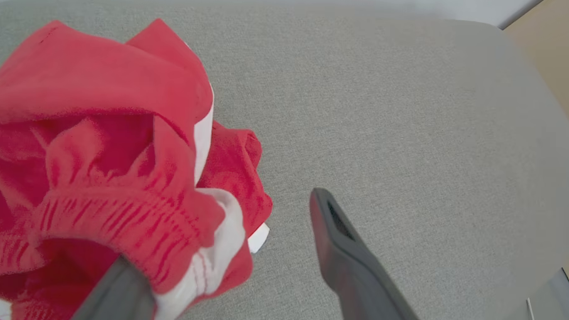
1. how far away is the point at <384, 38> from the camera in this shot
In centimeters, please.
In this image, the depth of the point at <384, 38> is roughly 47.2 centimeters.
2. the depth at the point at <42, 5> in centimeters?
The camera depth at the point at <42, 5> is 29.4 centimeters.
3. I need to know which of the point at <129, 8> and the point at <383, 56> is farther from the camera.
Between the point at <129, 8> and the point at <383, 56>, the more distant from the lens is the point at <383, 56>.
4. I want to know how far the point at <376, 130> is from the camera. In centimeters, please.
Relative to the camera, the point at <376, 130> sits at a depth of 37.8 centimeters.
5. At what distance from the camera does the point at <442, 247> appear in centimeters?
The distance between the lens and the point at <442, 247> is 35.1 centimeters.
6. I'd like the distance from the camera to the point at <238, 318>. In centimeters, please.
The camera is separated from the point at <238, 318> by 23.3 centimeters.
